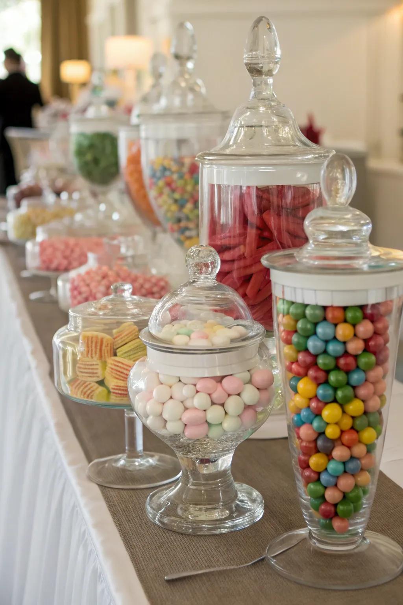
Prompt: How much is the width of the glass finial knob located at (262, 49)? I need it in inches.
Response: approx. 1.5 inches

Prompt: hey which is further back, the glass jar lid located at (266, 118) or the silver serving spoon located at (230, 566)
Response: the glass jar lid

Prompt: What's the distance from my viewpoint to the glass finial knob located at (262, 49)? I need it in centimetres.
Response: approx. 118.8 centimetres

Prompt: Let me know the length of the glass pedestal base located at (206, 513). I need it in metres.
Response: approx. 0.109 metres

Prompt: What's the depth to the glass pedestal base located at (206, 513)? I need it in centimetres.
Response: approx. 106.6 centimetres

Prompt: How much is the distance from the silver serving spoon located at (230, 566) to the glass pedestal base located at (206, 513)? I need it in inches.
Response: approx. 3.2 inches

